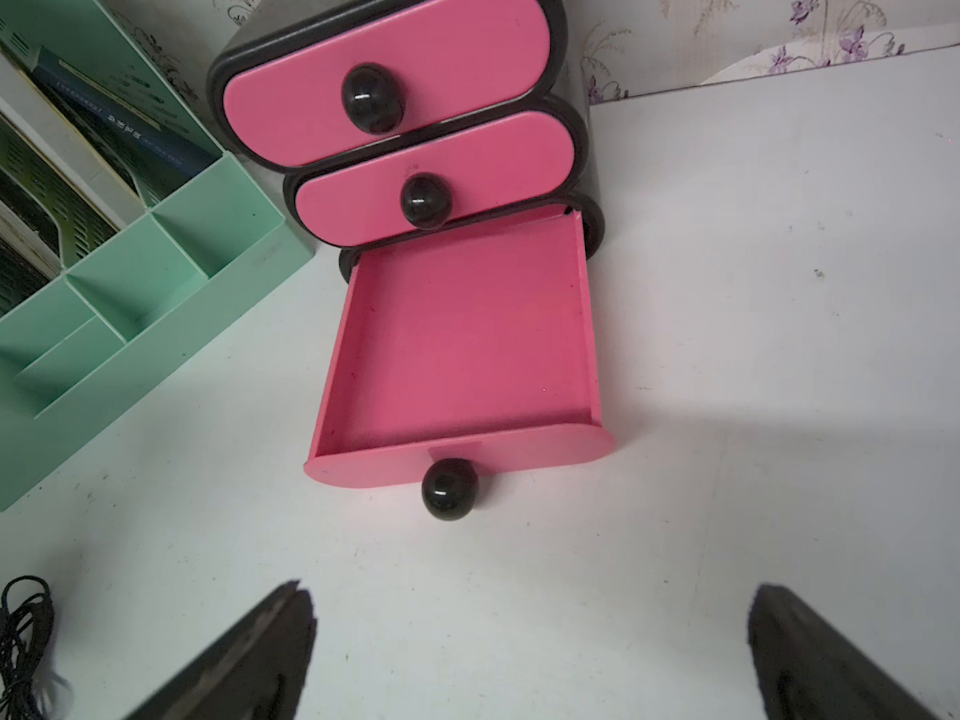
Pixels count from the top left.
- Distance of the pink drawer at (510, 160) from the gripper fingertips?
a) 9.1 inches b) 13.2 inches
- a)
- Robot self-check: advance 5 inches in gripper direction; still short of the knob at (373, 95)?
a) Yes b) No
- a)
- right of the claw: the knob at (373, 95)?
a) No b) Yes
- a)
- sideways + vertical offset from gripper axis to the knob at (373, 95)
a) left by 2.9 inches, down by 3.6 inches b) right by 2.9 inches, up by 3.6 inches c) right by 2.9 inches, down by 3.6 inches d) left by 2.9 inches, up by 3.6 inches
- d)
